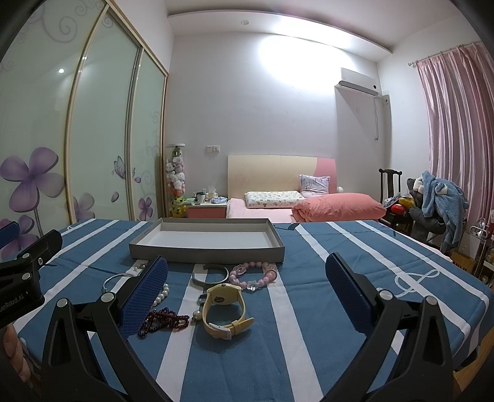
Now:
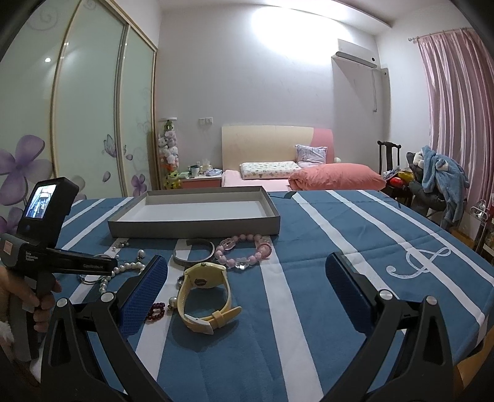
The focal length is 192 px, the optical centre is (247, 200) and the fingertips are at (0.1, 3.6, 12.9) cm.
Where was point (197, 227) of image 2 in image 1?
[211, 254]
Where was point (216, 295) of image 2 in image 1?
[232, 310]
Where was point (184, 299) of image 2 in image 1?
[206, 313]
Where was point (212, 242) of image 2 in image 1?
[226, 268]
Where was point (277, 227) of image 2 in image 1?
[282, 256]
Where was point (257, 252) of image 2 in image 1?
[265, 277]
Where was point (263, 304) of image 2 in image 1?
[271, 318]
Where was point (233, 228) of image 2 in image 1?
[243, 256]
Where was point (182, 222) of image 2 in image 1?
[198, 249]
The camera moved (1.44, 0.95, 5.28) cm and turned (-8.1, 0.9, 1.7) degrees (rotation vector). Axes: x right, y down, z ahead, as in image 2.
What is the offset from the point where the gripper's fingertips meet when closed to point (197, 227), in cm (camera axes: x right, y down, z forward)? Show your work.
In image 1: (211, 254)
Lens distortion: too large to triangulate
Depth by eye: about 30.7 cm
Right of the camera: about -8.3 cm
Down from the camera: about 4.4 cm
Offset = (right, down, depth) - fingertips = (-8.3, 4.4, 30.7) - (0.1, 3.6, 12.9) = (-8.4, 0.8, 17.8) cm
Is that point where the fingertips would close? no
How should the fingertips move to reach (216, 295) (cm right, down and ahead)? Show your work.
In image 1: (232, 310)
Lens distortion: too large to triangulate
Depth by eye: about 19.6 cm
Right of the camera: about -3.5 cm
Down from the camera: about 10.7 cm
Offset = (right, down, depth) - fingertips = (-3.5, 10.7, 19.6) - (0.1, 3.6, 12.9) = (-3.6, 7.1, 6.7) cm
Is that point where the fingertips would close? no
